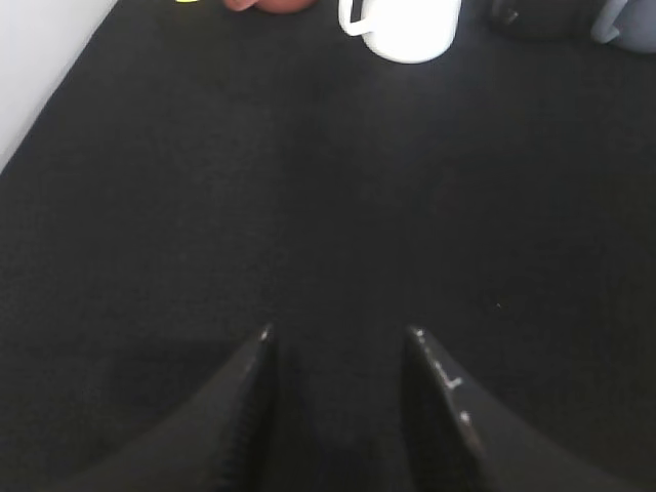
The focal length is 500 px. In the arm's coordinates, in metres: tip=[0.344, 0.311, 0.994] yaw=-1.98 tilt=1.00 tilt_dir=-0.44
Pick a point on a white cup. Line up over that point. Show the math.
White cup: pixel (409, 26)
Where the gripper would land: (315, 478)
Error right in the image ≈ 0.070 m
Error up in the image ≈ 0.340 m
Image right, in the arm's axes = (cos(yaw), sin(yaw)) = (cos(-1.98), sin(-1.98)) = (-0.398, -0.917)
Image up, in the arm's axes = (-sin(yaw), cos(yaw)) = (0.917, -0.398)
Move = error right * image right + error up * image up = 0.070 * (-0.398, -0.917) + 0.340 * (0.917, -0.398) = (0.284, -0.200) m
Target = tip + move = (0.344, 0.311) + (0.284, -0.200) = (0.628, 0.111) m
Distance to move = sqrt(0.284^2 + (-0.200)^2) = 0.347 m
Lined up before moving (within 0.02 m)? 0.347 >= 0.02, so no
